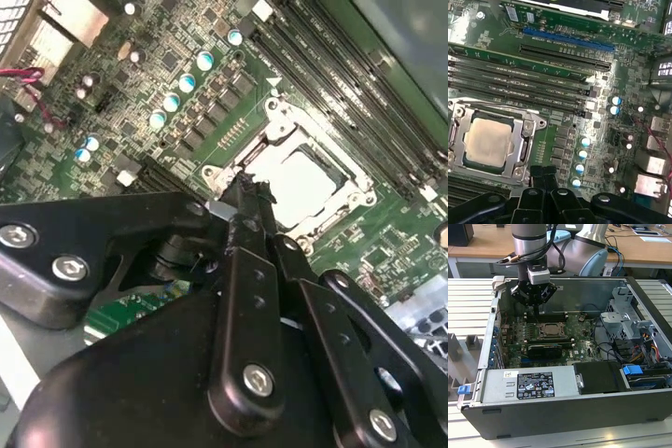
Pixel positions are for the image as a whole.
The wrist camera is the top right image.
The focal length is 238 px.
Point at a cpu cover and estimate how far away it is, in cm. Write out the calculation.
Position in the image: (460, 131)
Edge pixels: (449, 133), (530, 149)
Span in pixels = √((530 − 449)² + (149 − 133)²) = 83 px
Actual span ≈ 8.2 cm
Depth = focal length × actual span / span in pixels = 238 × 8.2 / 83 = 23.5 cm
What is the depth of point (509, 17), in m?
0.205
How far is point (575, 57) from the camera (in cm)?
22.6
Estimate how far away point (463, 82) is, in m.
0.237
